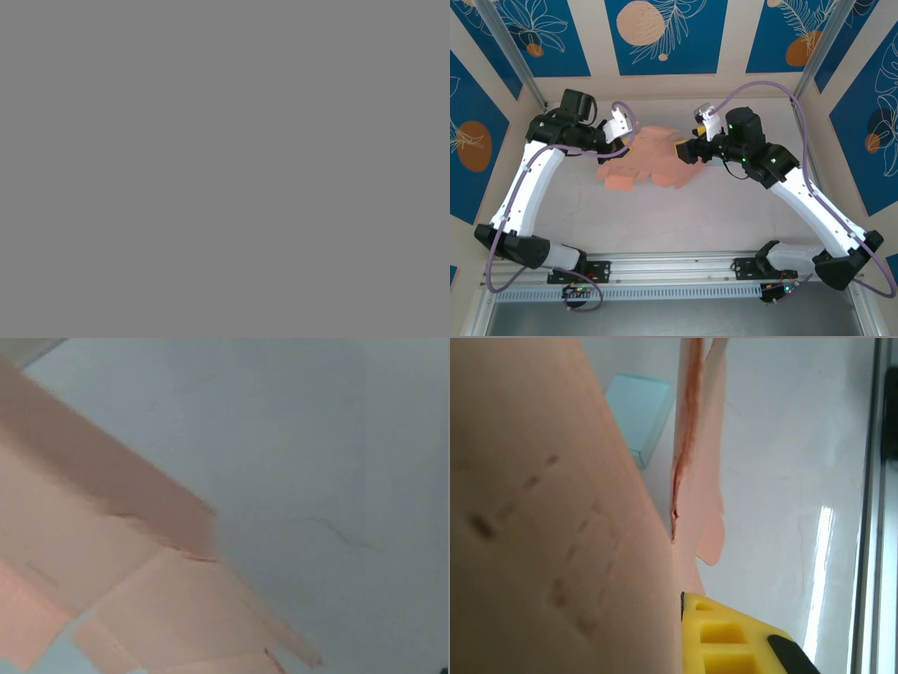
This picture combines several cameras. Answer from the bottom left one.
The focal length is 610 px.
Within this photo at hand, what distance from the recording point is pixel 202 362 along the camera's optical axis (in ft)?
2.188

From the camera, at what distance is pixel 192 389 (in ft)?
2.116

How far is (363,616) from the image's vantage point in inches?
18.52

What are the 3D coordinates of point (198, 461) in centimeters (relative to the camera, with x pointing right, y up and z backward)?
(-2.5, 4.3, -58.6)

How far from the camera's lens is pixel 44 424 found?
0.207 metres

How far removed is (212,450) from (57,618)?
11.90 inches

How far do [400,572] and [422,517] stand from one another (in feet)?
0.178

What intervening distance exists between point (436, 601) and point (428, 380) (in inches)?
9.18

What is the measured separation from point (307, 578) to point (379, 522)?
78 millimetres

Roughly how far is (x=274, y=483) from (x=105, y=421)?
20.4 centimetres

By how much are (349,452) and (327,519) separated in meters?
0.075

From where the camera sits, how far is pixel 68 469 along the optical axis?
0.661ft

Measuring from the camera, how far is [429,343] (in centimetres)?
62.3

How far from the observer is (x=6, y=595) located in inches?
12.62

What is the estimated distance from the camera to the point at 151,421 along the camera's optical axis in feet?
2.064

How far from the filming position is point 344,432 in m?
0.577

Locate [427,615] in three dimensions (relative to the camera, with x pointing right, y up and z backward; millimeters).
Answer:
(149, -80, -464)

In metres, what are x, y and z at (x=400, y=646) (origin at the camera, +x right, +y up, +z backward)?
(0.126, -0.101, -0.453)
